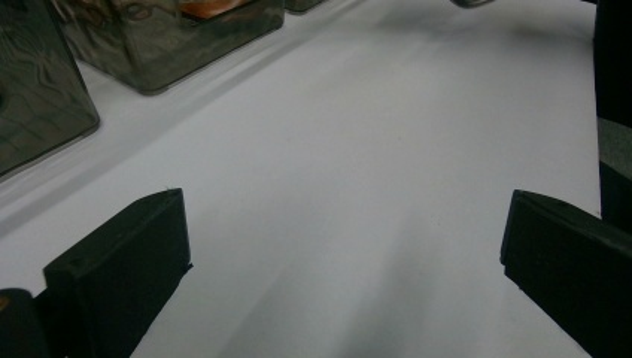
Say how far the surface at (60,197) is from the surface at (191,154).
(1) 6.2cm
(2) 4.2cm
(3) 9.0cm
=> 1
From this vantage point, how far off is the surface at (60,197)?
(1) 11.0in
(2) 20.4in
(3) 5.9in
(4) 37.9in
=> 3
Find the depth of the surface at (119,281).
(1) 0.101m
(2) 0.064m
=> 2
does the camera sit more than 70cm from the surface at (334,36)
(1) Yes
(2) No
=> 2
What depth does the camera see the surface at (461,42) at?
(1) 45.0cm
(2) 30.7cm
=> 2
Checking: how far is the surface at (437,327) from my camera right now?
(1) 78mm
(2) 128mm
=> 2
